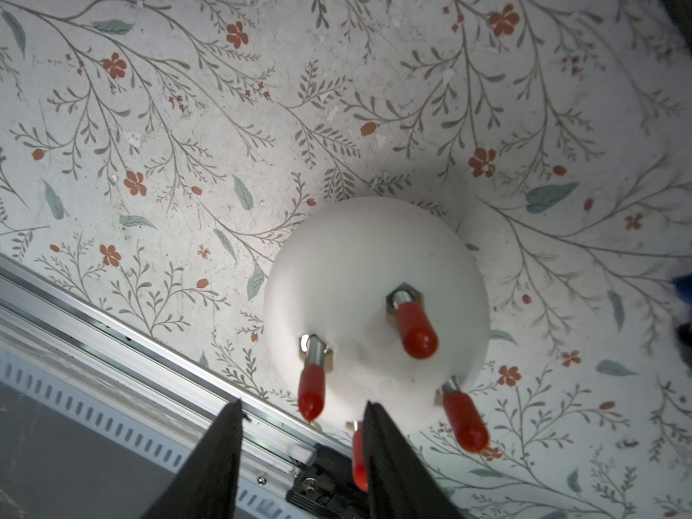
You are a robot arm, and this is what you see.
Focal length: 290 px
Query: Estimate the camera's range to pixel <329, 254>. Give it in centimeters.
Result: It's about 12.2 cm away.
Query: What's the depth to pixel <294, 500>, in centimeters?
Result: 28.2 cm from the camera.
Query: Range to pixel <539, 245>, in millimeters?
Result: 227 mm.
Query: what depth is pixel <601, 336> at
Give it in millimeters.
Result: Estimated at 250 mm.
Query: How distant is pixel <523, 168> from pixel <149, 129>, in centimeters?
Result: Best guess: 25.9 cm.
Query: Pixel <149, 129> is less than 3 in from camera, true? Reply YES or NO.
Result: NO
